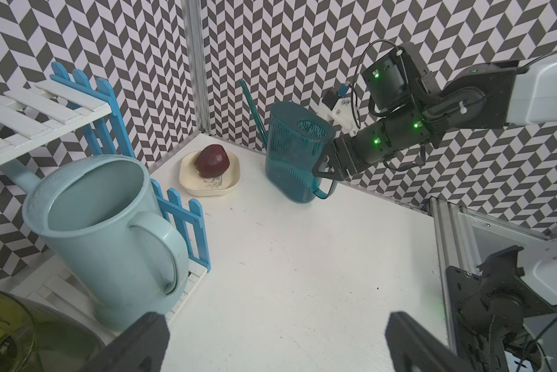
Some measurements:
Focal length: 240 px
Operator: Which way, right or left, would the smooth pale blue can at (96, 227) travel in the picture if someone kicked it straight at the teal can at (292, 155)?
Robot: right
Operator: Were the photo reflected across its horizontal midline, where would the smooth pale blue can at (96, 227) end up, left or right?
Robot: left
Operator: A robot must accept the correct claim about distance to the camera. Which does it accept: the smooth pale blue can at (96, 227) is nearer or the teal can at (292, 155) is nearer?
Robot: the smooth pale blue can is nearer
Operator: Taking rightward in the camera view as positive, is the sideways position of the teal can at (292, 155) minus that of the gripper positive or negative?
Robot: positive
Operator: Does the teal can at (292, 155) fail to be farther from the camera than the smooth pale blue can at (96, 227)?
Robot: no
